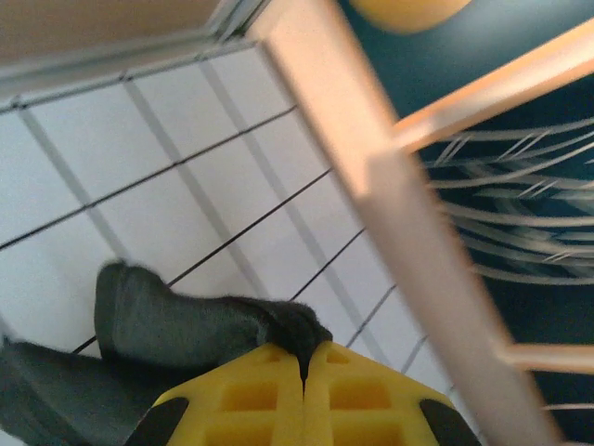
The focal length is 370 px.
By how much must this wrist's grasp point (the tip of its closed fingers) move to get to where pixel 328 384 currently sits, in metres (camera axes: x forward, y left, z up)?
(-0.025, -0.005, 0.004)

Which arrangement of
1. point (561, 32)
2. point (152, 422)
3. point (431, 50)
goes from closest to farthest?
1. point (152, 422)
2. point (561, 32)
3. point (431, 50)

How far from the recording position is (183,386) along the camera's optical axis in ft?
0.22

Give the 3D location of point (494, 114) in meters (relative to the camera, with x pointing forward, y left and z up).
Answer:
(0.383, -0.209, 0.116)

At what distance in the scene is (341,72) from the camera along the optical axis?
46.4cm

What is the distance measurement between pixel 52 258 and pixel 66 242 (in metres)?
0.02

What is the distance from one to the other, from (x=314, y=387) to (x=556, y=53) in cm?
39.5

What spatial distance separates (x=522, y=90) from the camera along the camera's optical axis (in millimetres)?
357

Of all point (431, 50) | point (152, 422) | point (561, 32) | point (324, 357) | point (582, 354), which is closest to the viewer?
point (152, 422)

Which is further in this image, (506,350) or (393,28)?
(506,350)

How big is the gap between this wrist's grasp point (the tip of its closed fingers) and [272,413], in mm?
35

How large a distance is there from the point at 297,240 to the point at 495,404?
0.43 meters

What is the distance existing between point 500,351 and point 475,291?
0.350 feet

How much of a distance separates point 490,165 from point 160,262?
369 mm

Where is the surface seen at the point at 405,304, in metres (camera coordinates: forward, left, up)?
(0.564, -0.169, -0.122)

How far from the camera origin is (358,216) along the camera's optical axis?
0.54 metres

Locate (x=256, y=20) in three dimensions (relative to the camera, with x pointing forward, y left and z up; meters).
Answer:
(0.500, 0.053, 0.280)

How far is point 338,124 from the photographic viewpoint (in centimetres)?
50.3

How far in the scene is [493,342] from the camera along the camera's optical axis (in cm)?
52.5

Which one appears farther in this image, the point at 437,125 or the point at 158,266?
the point at 437,125

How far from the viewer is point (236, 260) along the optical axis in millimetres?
404

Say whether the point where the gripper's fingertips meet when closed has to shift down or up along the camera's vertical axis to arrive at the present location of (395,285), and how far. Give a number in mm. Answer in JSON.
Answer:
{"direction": "down", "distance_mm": 58}

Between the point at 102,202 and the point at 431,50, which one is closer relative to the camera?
the point at 102,202

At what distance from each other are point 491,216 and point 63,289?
1.486 feet

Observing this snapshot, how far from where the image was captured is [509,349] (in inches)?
20.27

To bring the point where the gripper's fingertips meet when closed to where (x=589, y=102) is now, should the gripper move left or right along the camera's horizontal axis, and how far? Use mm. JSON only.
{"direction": "right", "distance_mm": 266}

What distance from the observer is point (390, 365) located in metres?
0.51
